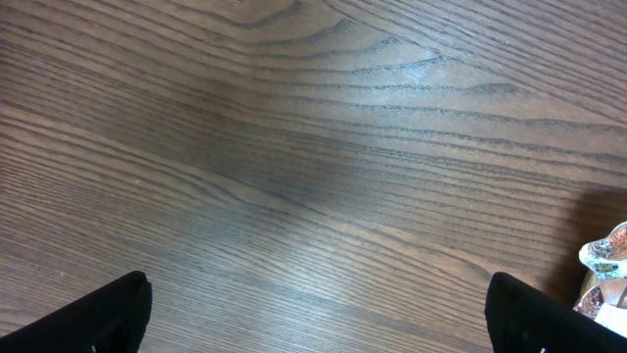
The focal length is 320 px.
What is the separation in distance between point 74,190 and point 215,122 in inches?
4.54

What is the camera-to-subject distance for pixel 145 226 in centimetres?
23.2

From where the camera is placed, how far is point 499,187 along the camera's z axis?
0.222 m

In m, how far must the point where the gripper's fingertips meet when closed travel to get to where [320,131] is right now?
0.133

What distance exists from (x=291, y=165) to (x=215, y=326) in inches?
5.91

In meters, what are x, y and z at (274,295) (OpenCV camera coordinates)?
(-0.031, 0.093, 0.249)

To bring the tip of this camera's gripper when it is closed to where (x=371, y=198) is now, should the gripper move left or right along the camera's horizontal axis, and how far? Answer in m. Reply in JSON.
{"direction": "right", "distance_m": 0.041}

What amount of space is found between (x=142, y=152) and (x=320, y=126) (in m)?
0.123

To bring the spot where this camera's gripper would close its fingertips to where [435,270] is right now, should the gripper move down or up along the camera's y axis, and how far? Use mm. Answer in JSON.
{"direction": "down", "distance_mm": 37}

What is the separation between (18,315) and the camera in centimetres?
25.6

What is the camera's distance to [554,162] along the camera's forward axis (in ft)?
0.711

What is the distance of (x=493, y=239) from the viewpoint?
23.4 cm

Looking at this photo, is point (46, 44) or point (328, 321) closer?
point (46, 44)

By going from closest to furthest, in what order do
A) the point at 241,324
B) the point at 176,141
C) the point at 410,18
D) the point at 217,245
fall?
1. the point at 410,18
2. the point at 176,141
3. the point at 217,245
4. the point at 241,324

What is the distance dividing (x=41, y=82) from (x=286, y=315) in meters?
0.236

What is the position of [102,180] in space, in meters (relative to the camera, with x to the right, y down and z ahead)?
(-0.149, 0.003, 0.222)

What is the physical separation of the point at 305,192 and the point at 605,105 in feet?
0.676

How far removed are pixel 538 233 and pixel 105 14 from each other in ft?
1.073

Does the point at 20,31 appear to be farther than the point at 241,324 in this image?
No

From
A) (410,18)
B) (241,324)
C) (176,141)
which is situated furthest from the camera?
(241,324)

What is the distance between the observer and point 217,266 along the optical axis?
9.51 inches

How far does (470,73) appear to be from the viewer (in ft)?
0.657

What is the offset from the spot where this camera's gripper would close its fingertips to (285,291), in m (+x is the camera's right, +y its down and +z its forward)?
(-0.022, 0.055, 0.152)

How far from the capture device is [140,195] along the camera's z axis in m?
0.225

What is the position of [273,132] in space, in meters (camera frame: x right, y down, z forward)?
(-0.027, -0.029, 0.212)

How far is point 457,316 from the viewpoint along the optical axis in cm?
25.4

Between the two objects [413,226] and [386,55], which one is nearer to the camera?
[386,55]
